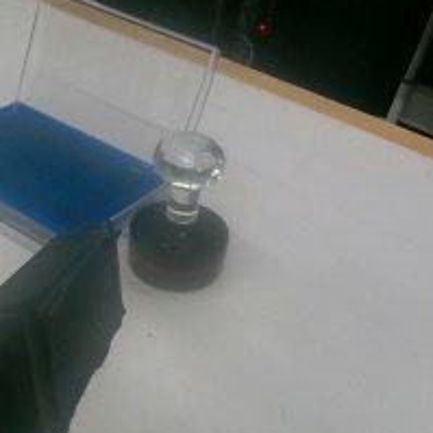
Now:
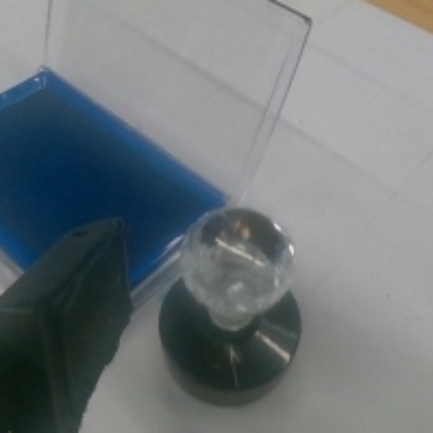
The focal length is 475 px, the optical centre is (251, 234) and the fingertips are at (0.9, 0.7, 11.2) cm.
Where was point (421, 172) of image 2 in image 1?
[300, 176]
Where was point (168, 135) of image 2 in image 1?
[119, 145]
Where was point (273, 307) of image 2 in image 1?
[207, 214]
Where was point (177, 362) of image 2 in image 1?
[141, 251]
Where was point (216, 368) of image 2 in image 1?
[171, 246]
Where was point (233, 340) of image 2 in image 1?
[183, 229]
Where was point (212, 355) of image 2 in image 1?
[168, 238]
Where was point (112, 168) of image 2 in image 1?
[79, 159]
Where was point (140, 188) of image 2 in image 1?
[103, 170]
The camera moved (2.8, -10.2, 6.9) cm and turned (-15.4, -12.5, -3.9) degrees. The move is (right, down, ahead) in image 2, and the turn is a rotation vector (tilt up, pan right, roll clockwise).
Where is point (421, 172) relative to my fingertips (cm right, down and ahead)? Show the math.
Same point in image 1: (300, 176)
Lens distortion: small
Corrected for the turn = (300, 176) rotated by (15.4, 12.5, 3.9) degrees = (427, 39)
Parallax in y = 39 - 172 = -133 px
Pixels from centre = 39 - 234 = -195 px
Depth = (focal length × move down - pixels from centre × move ahead) / parallax = (475 × (-10.2) - (-195) × 6.9) / (-133) = (-4845 - (-1345.5)) / (-133) = -3499.5 / (-133) = 26.3 cm
Right of the camera = (x - centre x) × depth / focal length = (421 - 251) × 26.3 / 475 = 9.4 cm
Down from the camera = (y - centre y) × depth / focal length = (172 - 234) × 26.3 / 475 = -3.4 cm
Offset = (right, down, depth) - fingertips = (9.4, -3.4, 26.3) - (0.9, 0.7, 11.2) = (8.5, -4.1, 15.1) cm
Between the fingers? no
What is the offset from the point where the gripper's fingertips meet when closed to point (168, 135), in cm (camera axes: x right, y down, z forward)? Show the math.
Same point in image 1: (119, 145)
Lens distortion: small
Corrected for the turn = (119, 145) rotated by (15.4, 12.5, 3.9) degrees = (230, 2)
Parallax in y = 2 - 135 = -133 px
Pixels from centre = 2 - 234 = -232 px
Depth = (focal length × move down - pixels from centre × move ahead) / parallax = (475 × (-10.2) - (-232) × 6.9) / (-133) = (-4845 - (-1600.8)) / (-133) = -3244.2 / (-133) = 24.4 cm
Right of the camera = (x - centre x) × depth / focal length = (168 - 251) × 24.4 / 475 = -4.3 cm
Down from the camera = (y - centre y) × depth / focal length = (135 - 234) × 24.4 / 475 = -5.1 cm
Offset = (right, down, depth) - fingertips = (-4.3, -5.1, 24.4) - (0.9, 0.7, 11.2) = (-5.2, -5.8, 13.2) cm
Between the fingers? no
